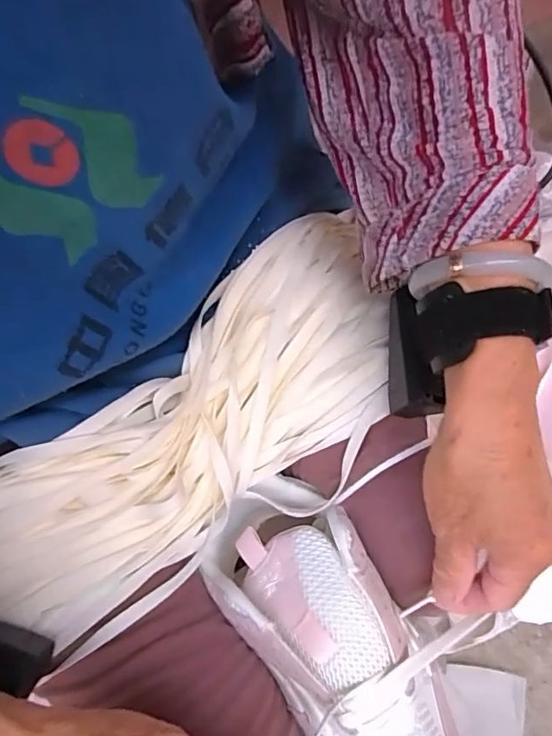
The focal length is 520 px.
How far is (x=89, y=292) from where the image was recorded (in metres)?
0.260

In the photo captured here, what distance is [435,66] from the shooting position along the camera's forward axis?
0.789ft

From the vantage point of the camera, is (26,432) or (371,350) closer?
(26,432)

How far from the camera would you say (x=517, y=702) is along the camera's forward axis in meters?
0.527

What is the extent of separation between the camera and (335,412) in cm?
31.8

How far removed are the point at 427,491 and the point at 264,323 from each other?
14.4 cm

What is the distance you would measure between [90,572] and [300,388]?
160mm

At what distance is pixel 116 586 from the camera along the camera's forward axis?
0.288 meters

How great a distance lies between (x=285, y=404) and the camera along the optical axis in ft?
1.060

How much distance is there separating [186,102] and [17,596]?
0.829ft

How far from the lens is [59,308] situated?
248 mm

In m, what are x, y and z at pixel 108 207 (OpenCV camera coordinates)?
(-0.070, -0.065, 0.240)

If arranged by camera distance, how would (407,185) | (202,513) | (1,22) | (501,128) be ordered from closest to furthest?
(1,22)
(501,128)
(407,185)
(202,513)

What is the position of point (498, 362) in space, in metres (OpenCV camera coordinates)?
(0.096, -0.001, 0.223)

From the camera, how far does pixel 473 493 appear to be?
0.739 feet

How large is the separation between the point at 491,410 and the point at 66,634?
24.6cm

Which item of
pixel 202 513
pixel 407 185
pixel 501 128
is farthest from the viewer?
pixel 202 513

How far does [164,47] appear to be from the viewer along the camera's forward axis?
219 millimetres

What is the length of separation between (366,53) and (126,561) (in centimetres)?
28.9

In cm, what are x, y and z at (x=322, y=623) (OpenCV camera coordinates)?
(2.5, 14.1, 26.9)

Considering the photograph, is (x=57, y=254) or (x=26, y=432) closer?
(x=57, y=254)

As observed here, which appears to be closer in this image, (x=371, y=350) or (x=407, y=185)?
(x=407, y=185)

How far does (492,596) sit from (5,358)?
0.253 metres
